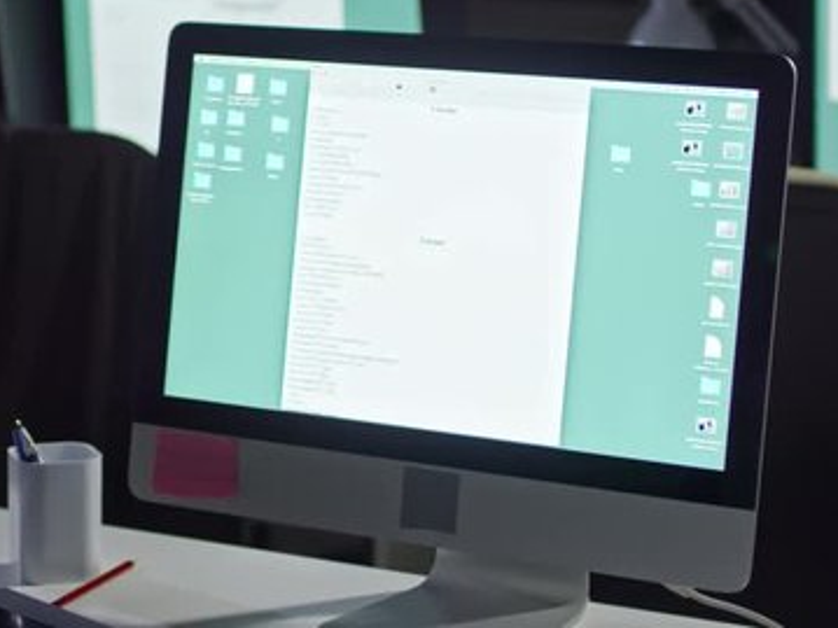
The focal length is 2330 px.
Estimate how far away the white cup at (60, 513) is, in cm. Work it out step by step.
Edges: (54, 441), (54, 584)
True size across the line of sight ~ 11.8 cm
Apparent size = 584 - 441 = 143 px
Depth = focal length * true size / apparent size = 2330 * 11.8 / 143 = 192.3 cm
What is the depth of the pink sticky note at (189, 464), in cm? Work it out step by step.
Edges: (151, 464), (239, 464)
True size across the line of sight ~ 7.2 cm
Apparent size = 239 - 151 = 88 px
Depth = focal length * true size / apparent size = 2330 * 7.2 / 88 = 190.6 cm
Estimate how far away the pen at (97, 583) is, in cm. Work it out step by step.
Edges: (52, 606), (134, 560)
True size across the line of sight ~ 7.8 cm
Apparent size = sqrt((134 - 52)**2 + (606 - 560)**2) = 94 px
Depth = focal length * true size / apparent size = 2330 * 7.8 / 94 = 193.3 cm
